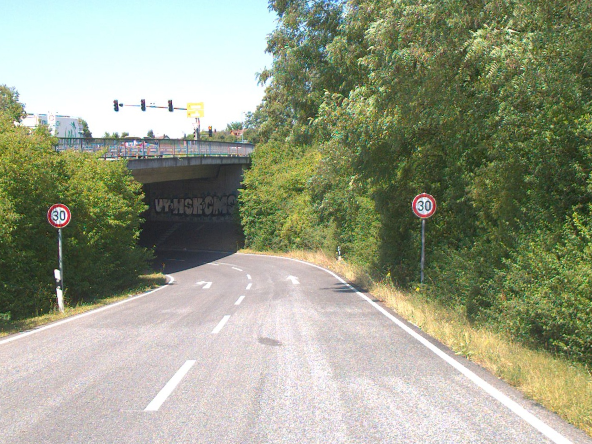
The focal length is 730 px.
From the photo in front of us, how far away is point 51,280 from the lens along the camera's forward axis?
762 inches

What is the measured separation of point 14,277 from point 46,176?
9.20ft

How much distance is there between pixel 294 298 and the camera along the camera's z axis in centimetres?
1992

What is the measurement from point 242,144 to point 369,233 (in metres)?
31.4

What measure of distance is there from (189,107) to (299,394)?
74.4 metres

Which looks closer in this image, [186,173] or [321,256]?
[321,256]

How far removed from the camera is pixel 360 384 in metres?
7.92

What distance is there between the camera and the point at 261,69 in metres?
20.6

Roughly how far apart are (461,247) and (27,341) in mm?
9343

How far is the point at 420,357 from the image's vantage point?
31.6ft

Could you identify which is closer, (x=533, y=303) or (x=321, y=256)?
(x=533, y=303)

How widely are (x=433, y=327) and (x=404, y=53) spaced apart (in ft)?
14.3

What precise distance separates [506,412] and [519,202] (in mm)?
7142

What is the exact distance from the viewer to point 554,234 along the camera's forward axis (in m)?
10.1

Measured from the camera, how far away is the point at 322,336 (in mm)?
11901

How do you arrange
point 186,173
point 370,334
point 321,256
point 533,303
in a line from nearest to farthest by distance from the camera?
point 533,303 < point 370,334 < point 321,256 < point 186,173

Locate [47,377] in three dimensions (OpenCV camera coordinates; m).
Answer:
(-2.87, 1.72, 8.33)

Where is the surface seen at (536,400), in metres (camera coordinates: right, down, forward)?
(2.29, 1.62, 7.11)

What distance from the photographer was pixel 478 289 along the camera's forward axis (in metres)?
14.2

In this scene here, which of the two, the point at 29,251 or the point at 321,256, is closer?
the point at 29,251

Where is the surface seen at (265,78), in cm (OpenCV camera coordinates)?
(-86, -382, 2063)

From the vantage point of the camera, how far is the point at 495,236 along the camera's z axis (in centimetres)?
1418

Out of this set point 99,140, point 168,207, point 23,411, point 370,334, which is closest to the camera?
point 23,411
